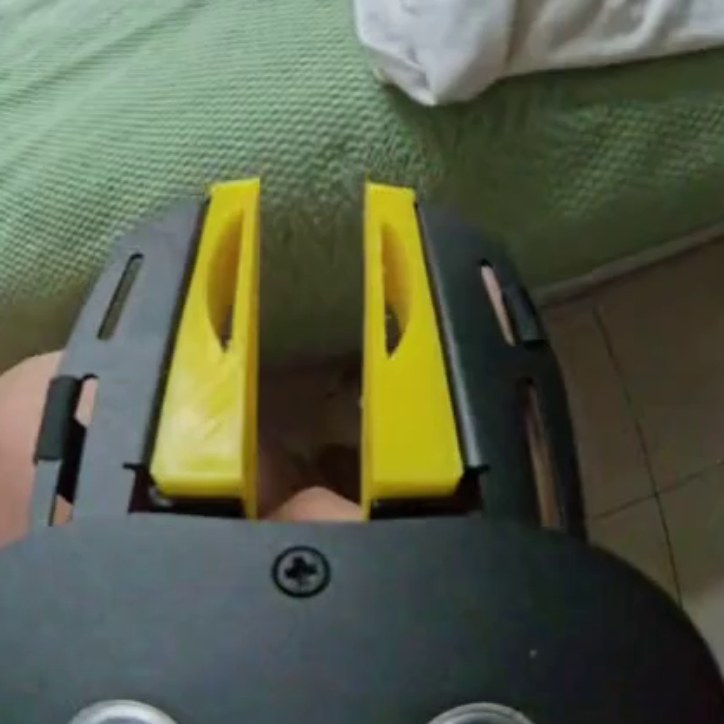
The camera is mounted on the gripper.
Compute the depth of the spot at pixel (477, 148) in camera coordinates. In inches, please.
9.9

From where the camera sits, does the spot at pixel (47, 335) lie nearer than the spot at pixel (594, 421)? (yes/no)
Yes.

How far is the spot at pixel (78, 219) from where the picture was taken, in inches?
11.7

